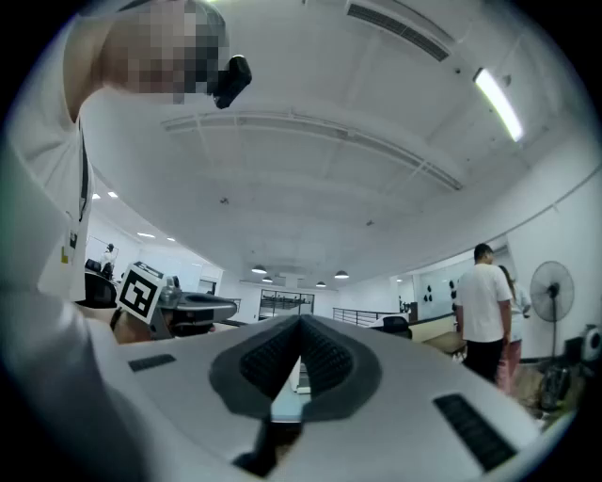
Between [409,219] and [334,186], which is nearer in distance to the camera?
[334,186]

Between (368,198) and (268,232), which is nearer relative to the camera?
(368,198)

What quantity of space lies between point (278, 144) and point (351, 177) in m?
1.52

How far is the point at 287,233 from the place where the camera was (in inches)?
178.58

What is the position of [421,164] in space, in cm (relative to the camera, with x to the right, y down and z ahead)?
(203.7, -136.4, 180.5)

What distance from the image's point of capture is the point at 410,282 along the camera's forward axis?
14.969 feet

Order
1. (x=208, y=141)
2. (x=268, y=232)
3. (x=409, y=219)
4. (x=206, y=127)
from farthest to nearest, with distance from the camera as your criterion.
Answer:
(x=268, y=232) → (x=409, y=219) → (x=208, y=141) → (x=206, y=127)

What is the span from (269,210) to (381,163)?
9.164ft

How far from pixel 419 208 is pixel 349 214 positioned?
6.326 ft

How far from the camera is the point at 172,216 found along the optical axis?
2180 mm

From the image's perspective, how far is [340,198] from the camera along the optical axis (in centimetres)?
317.3

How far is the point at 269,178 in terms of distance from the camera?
277.0cm

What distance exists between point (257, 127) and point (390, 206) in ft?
11.01

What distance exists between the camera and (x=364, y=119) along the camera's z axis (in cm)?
141.3

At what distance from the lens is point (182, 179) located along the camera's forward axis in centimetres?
211.3

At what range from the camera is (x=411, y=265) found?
3.26m

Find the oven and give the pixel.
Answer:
(298,378)

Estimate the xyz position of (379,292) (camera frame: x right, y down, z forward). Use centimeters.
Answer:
(289.5, 179.9, 480.0)
